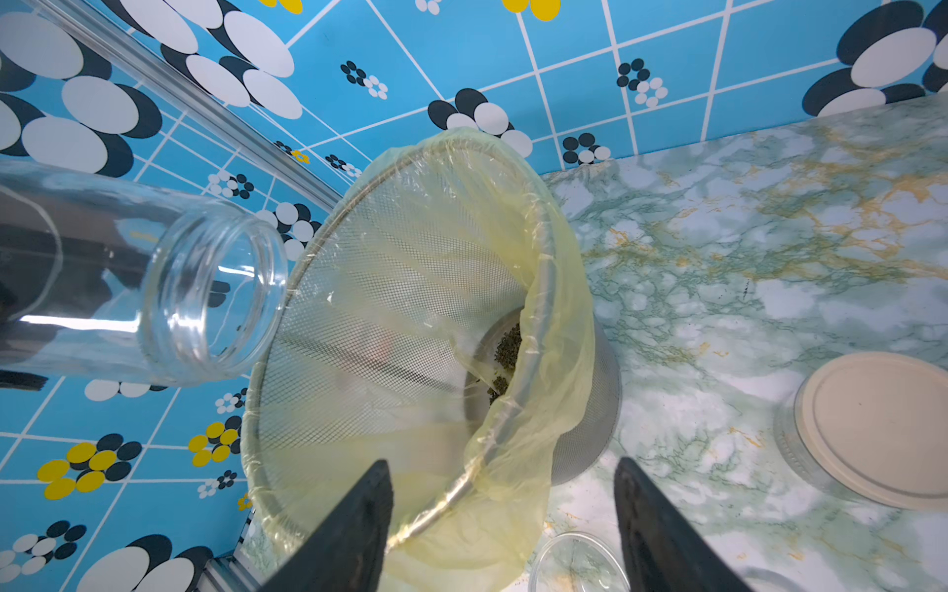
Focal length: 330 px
In gripper coordinates, the offset from the fingertips to the yellow-lined bin at (411, 168) is 0.073 m to the left, 0.048 m up and 0.236 m forward.
